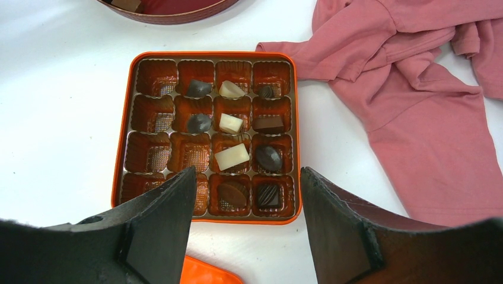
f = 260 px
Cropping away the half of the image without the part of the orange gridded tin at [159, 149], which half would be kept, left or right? left
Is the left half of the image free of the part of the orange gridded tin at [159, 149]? no
